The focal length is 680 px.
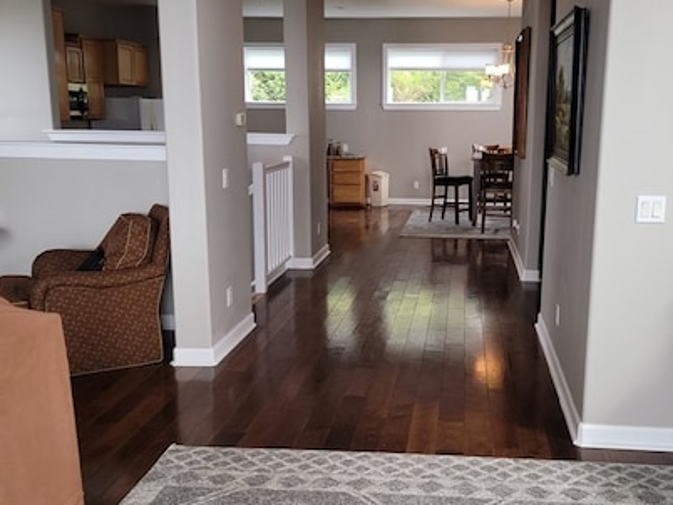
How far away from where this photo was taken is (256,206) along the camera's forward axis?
5.31 metres

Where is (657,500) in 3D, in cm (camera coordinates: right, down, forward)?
(117, 90, 243)

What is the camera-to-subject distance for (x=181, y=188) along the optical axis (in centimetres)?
378

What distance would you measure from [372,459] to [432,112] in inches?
331

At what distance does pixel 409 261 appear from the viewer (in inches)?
263

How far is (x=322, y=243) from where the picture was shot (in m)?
6.86

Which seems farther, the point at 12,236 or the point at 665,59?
the point at 12,236

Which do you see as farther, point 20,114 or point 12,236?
point 20,114

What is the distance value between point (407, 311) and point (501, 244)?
2.87 m

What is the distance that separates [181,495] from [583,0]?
275 centimetres

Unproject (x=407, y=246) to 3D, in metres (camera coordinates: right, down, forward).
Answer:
(0.79, -0.07, 7.44)

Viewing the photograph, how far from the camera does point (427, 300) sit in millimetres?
5273

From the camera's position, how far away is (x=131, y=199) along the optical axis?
168 inches

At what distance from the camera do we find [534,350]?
4.11 m

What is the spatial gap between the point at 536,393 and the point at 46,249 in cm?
310

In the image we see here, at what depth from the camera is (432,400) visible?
3.40 metres

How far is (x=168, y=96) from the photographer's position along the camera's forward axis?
368cm

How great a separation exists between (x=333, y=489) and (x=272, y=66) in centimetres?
924

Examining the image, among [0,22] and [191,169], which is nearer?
[191,169]

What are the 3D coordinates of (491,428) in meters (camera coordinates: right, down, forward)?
(0.71, 0.80, 3.07)

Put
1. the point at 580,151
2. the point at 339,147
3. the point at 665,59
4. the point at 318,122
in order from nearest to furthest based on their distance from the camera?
the point at 665,59
the point at 580,151
the point at 318,122
the point at 339,147

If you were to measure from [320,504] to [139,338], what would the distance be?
183 centimetres

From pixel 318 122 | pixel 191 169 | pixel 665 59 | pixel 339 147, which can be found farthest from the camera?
pixel 339 147
